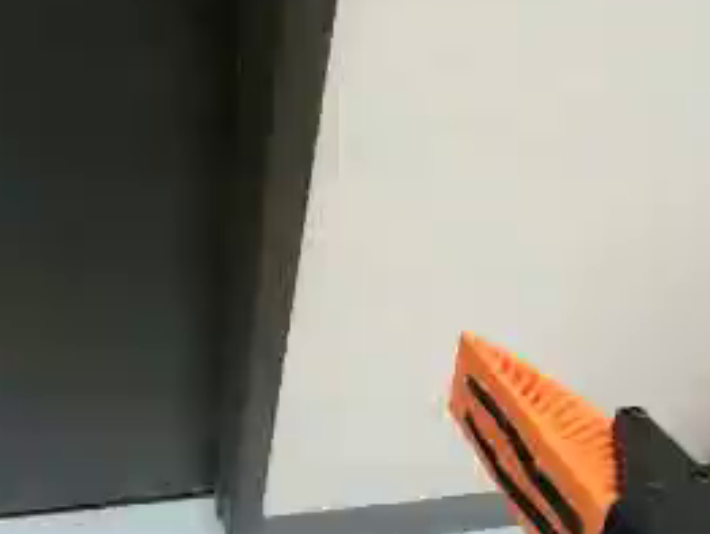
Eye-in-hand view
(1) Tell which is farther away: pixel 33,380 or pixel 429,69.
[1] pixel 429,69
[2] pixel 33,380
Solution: [2]
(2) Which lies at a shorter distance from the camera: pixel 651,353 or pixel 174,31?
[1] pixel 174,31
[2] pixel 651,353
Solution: [1]
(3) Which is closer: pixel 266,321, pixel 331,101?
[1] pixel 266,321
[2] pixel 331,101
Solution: [2]
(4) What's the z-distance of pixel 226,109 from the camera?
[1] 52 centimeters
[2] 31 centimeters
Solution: [1]
